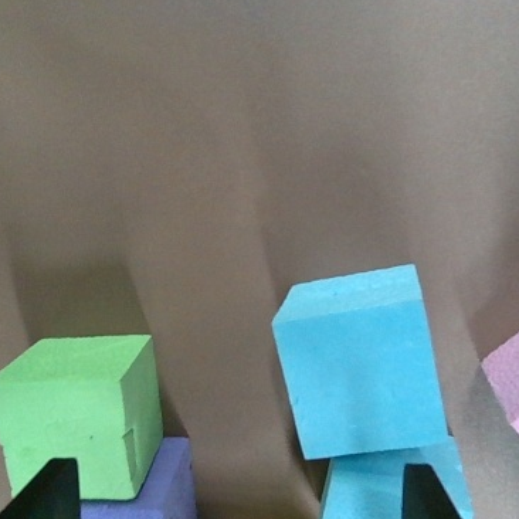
- If you stood in front of the camera looking at it, would the green block at x=78, y=397 be on your right?
- Yes.
- To slip past the green block at x=78, y=397 without contact, should the gripper travel along the left or right part of the frame?
- Right.
